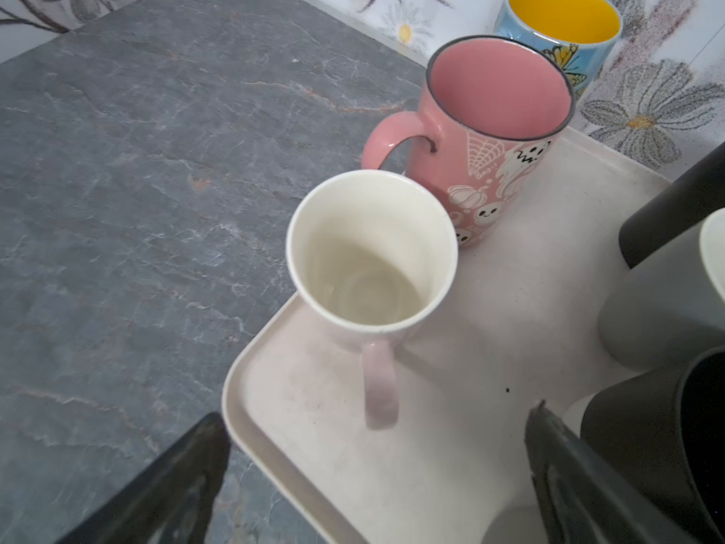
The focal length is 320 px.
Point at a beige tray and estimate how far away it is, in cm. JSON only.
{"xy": [424, 481], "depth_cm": 19.7}
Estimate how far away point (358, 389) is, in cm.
21.8
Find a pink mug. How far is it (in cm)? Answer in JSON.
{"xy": [497, 101], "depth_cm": 21.6}
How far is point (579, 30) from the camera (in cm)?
24.6
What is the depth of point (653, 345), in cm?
19.2
